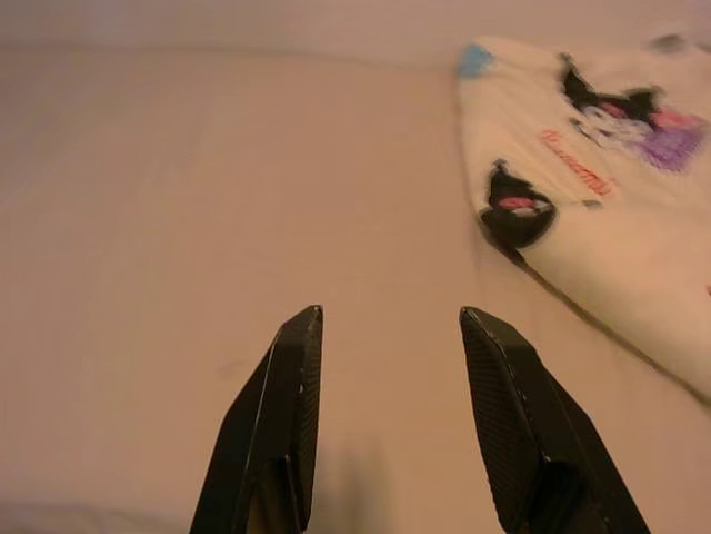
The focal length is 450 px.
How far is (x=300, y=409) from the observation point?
7.5 cm

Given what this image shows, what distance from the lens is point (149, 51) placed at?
0.94 metres

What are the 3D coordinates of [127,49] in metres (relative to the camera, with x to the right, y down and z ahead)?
(-0.494, -0.451, 0.957)

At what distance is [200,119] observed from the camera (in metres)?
0.78

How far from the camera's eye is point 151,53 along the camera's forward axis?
0.94 meters

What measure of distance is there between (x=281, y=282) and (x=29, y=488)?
0.982 ft

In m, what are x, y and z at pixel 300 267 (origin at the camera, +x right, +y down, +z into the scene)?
(-0.070, 0.008, 0.550)

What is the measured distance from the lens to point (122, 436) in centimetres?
41.0

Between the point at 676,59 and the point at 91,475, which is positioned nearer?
the point at 91,475

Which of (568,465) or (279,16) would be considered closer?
(568,465)

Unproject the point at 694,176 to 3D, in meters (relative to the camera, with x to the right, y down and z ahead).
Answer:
(0.509, -0.127, 0.679)

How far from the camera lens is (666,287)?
1.586 ft

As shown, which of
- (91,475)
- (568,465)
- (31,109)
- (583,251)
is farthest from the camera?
(31,109)

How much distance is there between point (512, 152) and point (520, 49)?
12.44 inches

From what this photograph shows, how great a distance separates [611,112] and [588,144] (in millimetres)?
138

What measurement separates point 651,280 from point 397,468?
339mm

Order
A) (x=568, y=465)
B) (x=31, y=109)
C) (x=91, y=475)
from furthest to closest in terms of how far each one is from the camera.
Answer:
(x=31, y=109), (x=91, y=475), (x=568, y=465)

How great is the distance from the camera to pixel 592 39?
2.839 ft

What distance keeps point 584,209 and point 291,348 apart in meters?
0.53

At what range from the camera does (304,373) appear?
82mm

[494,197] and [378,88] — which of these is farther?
[378,88]

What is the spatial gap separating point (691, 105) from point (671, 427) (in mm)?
612

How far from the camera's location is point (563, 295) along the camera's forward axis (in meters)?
0.56
